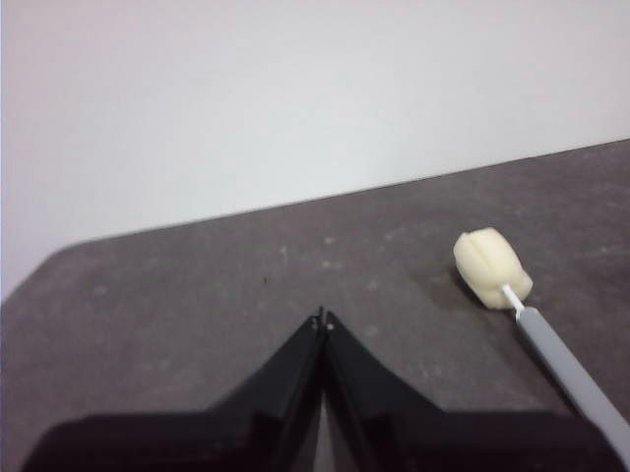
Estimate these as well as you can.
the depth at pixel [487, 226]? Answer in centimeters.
Pixel [487, 226] sits about 58.8 centimeters away.
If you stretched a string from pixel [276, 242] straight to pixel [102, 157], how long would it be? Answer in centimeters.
Just about 31.5 centimeters.
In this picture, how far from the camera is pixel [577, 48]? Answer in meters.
It's about 0.767 meters away.
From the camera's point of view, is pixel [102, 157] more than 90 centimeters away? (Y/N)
N
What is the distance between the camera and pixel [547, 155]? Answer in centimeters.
I'd estimate 83.2 centimeters.
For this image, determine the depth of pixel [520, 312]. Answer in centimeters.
Pixel [520, 312] sits about 37.1 centimeters away.
